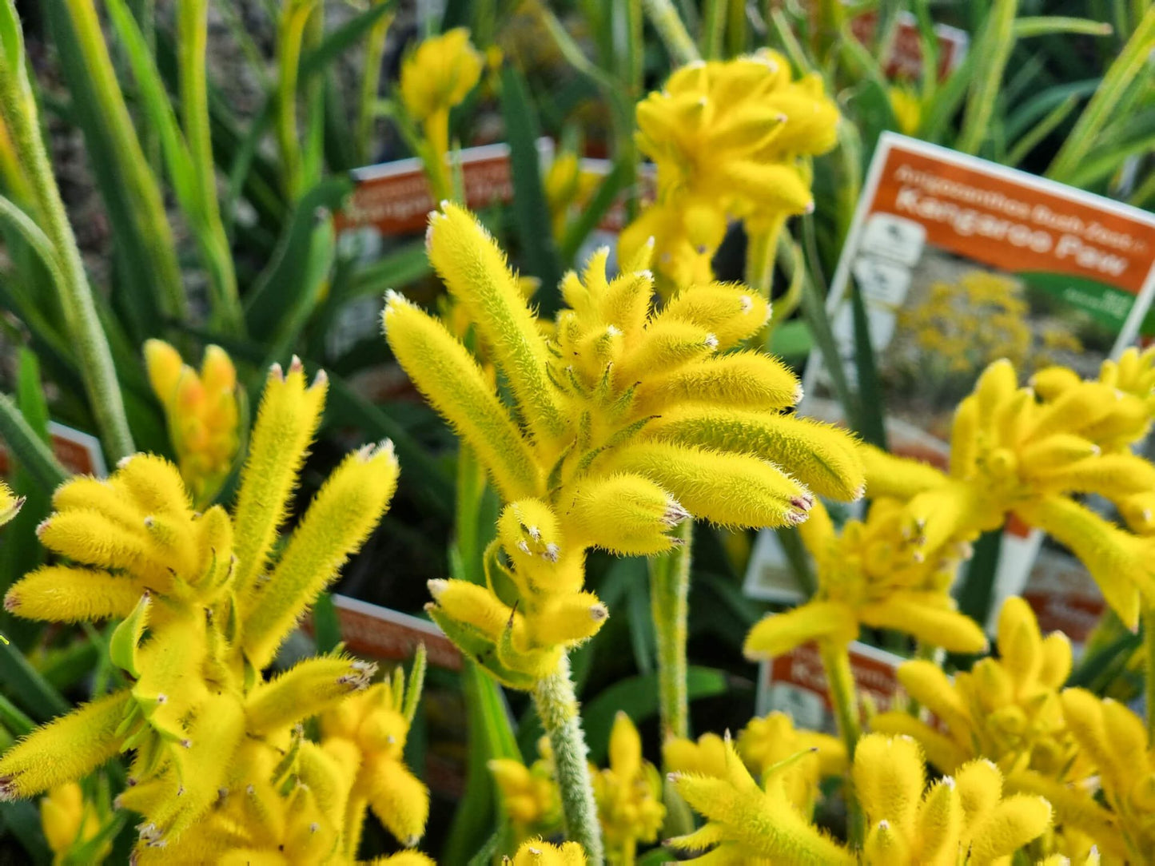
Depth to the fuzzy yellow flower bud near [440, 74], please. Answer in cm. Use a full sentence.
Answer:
The fuzzy yellow flower bud near [440, 74] appears at a camera distance of 40.2 cm.
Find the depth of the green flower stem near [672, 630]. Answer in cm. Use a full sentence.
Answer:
The range from the camera to the green flower stem near [672, 630] is 29.9 cm.
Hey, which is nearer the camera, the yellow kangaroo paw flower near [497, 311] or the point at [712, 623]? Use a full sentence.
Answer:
Of the yellow kangaroo paw flower near [497, 311] and the point at [712, 623], the one in front from the camera's view is the yellow kangaroo paw flower near [497, 311].
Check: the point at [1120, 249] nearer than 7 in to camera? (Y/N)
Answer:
N
